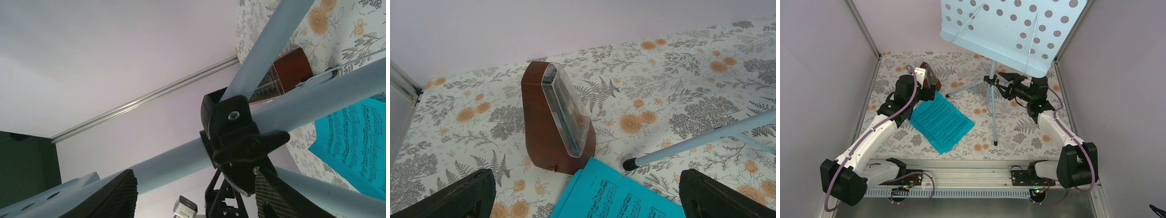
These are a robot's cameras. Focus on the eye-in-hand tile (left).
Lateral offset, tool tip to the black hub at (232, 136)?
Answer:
From here, 1.8 cm right.
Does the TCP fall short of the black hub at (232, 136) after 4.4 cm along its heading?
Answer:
nope
